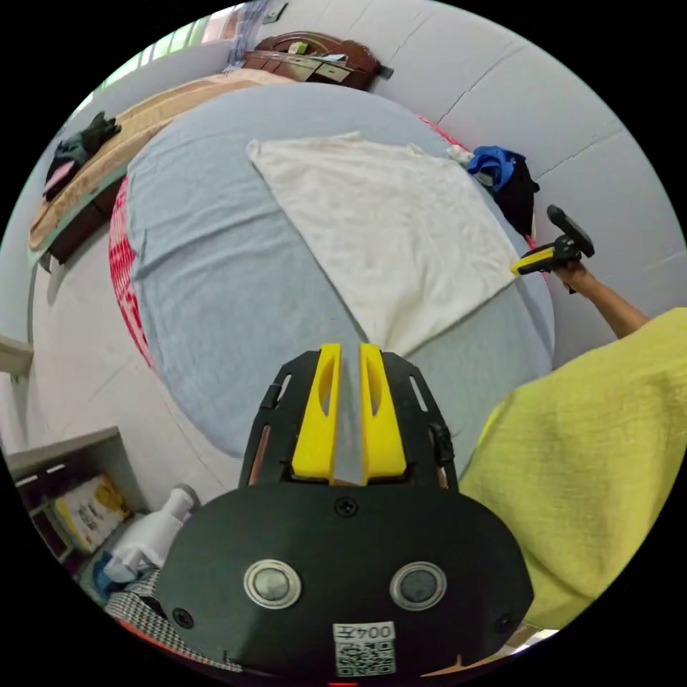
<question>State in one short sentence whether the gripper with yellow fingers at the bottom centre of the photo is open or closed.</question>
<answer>The gripper is slightly open, with a narrow gap between its yellow fingers.</answer>
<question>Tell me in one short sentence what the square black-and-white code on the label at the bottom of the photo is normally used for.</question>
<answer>It is normally scanned with a camera to read stored information.</answer>
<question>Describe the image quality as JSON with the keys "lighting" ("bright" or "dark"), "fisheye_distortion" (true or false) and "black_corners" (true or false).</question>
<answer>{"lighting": "bright", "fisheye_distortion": true, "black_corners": true}</answer>
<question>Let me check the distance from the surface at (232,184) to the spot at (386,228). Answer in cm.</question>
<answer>25.0 centimeters.</answer>
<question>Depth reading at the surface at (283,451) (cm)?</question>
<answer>6.4 centimeters.</answer>
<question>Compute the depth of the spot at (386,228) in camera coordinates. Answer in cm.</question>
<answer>27.4 centimeters.</answer>
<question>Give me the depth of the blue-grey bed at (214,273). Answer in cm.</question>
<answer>19.3 centimeters.</answer>
